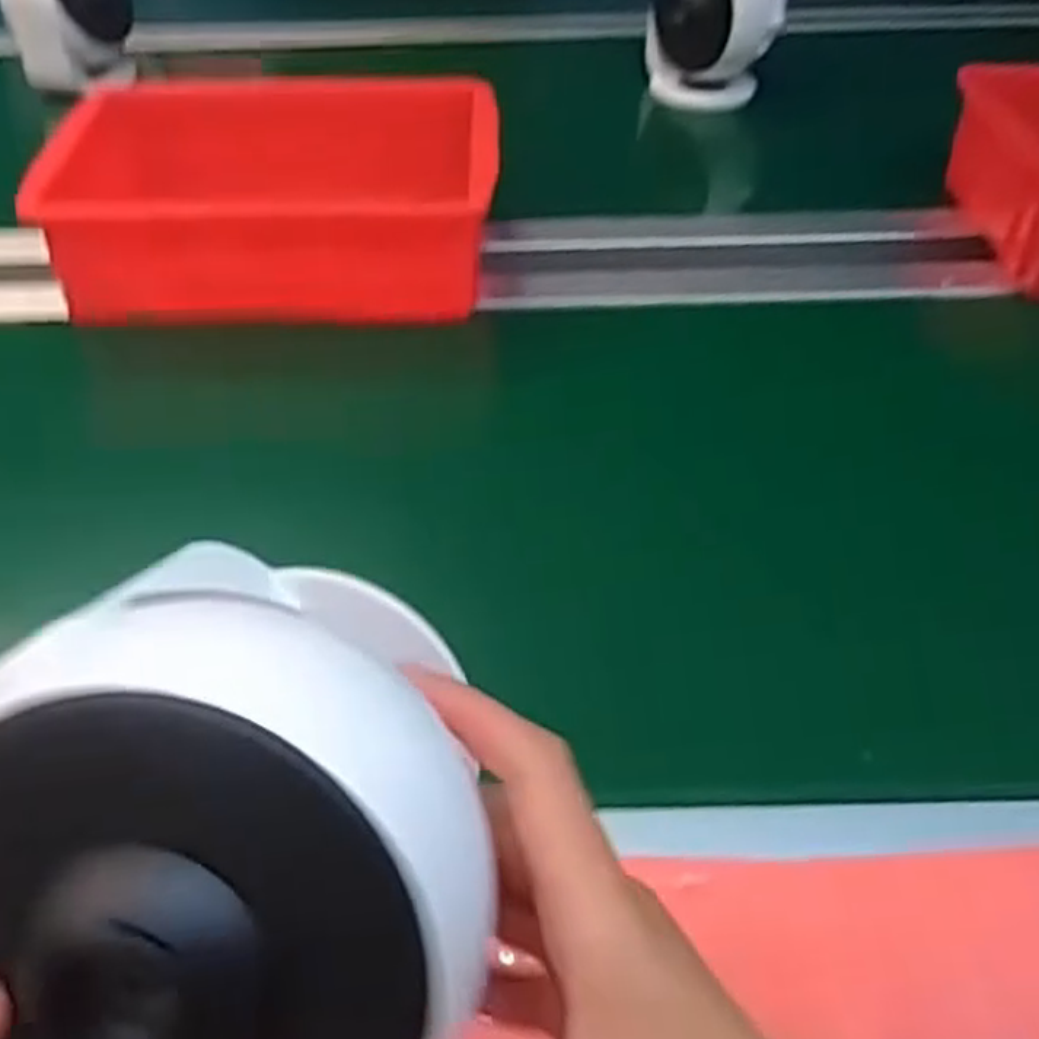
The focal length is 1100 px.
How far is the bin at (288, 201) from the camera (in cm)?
78.5
